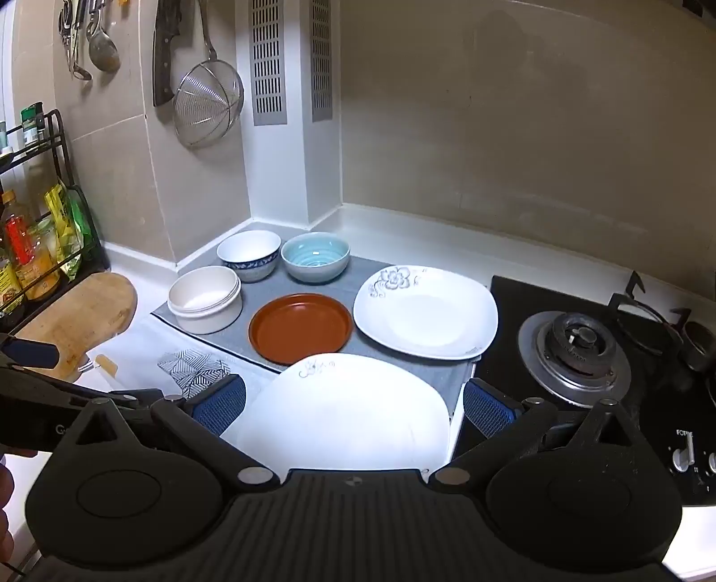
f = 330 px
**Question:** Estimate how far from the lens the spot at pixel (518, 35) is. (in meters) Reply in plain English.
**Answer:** The depth is 0.398 m.

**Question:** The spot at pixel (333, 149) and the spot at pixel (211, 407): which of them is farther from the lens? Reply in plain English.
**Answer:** The spot at pixel (333, 149) is further away.

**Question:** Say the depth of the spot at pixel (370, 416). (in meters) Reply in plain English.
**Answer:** I'd estimate 0.342 m.

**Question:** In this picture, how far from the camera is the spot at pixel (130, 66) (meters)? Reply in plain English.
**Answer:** I'd say 0.322 m.

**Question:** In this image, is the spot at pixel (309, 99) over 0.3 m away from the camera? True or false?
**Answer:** True

